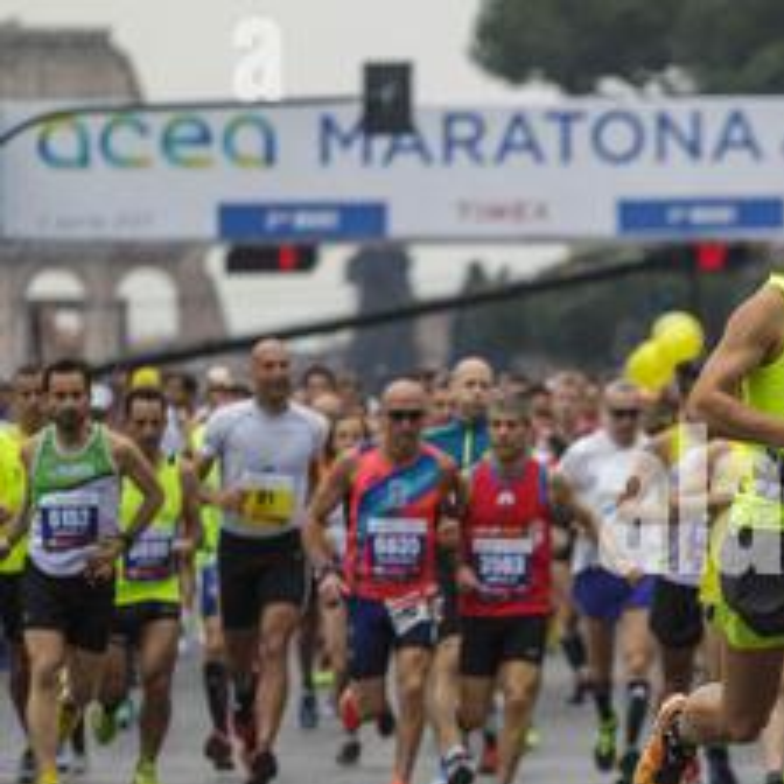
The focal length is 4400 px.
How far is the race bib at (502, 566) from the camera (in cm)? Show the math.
Opposite edges: (472, 549), (533, 549)
Physical size ~ 24.9 cm
Size in pixels = 533 - 472 = 61 px
Distance from the camera = focal length * physical size / size in pixels = 4400 * 24.9 / 61 = 1796.1 cm
